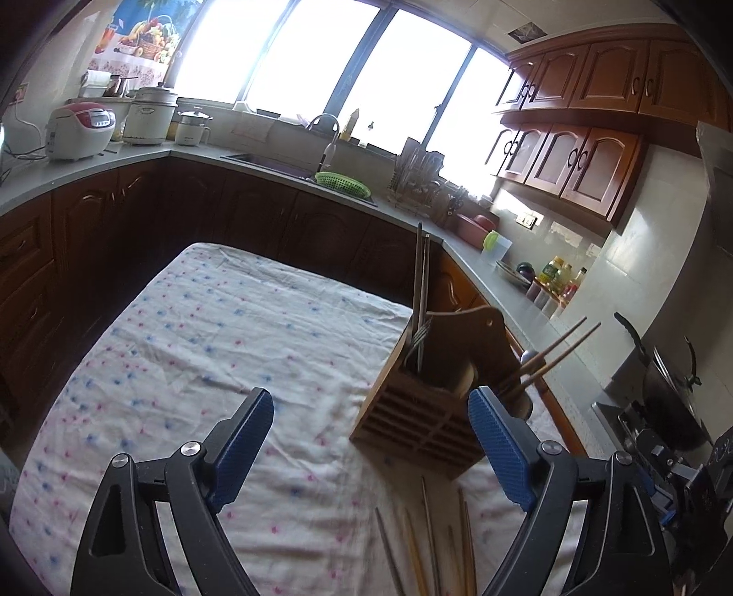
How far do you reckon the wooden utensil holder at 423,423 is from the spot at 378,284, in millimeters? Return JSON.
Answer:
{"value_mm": 1168}
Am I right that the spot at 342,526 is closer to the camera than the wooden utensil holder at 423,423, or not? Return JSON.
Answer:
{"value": true}
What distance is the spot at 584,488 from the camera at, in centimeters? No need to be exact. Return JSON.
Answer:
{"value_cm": 5}
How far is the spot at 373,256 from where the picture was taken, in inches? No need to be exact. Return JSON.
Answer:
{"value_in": 52}
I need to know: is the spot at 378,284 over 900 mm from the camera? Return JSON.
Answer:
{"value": true}
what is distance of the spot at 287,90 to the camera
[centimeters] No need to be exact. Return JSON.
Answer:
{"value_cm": 138}
